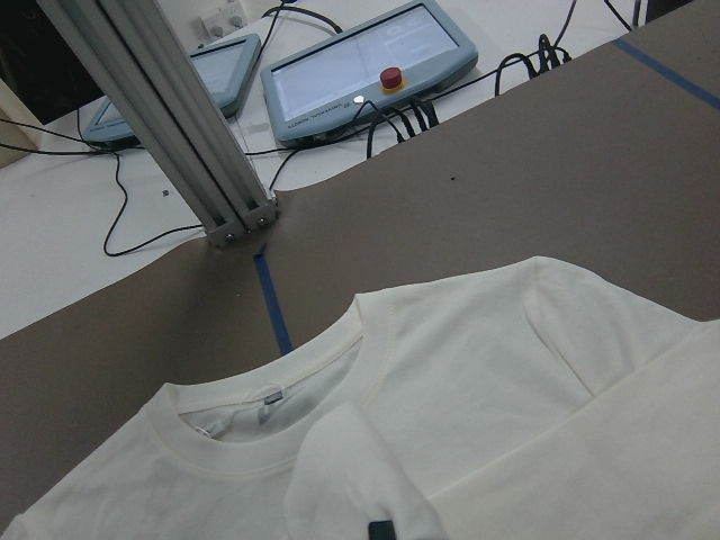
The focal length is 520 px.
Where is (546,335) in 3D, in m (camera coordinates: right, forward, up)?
(0.123, 0.348, -0.042)

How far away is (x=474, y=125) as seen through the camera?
49.9 centimetres

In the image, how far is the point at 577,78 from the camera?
0.497 metres

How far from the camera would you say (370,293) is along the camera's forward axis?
1.349 feet

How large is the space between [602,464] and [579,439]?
1.7cm

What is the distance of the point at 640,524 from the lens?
0.880ft

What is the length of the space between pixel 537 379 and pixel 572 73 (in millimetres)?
324

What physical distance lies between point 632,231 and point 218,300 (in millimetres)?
333

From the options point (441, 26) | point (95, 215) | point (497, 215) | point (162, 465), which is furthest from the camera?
point (95, 215)

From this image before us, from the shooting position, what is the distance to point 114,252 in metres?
0.718

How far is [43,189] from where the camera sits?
0.887m

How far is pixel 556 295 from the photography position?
0.363m

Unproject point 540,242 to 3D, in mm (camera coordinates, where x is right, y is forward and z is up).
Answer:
(136, 394, 23)

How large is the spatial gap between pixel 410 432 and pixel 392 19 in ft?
2.192

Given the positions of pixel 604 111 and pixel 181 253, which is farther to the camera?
pixel 181 253

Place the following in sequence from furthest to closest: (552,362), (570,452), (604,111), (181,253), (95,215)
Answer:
(95,215) > (181,253) > (604,111) > (552,362) > (570,452)

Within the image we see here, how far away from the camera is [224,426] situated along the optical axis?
1.231 feet

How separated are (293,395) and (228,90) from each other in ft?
1.893

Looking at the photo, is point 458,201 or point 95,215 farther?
point 95,215

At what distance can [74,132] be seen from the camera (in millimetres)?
988

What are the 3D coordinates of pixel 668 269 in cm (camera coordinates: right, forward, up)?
(20.7, 35.0, 0.2)

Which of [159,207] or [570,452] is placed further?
[159,207]

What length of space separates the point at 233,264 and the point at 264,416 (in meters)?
0.161
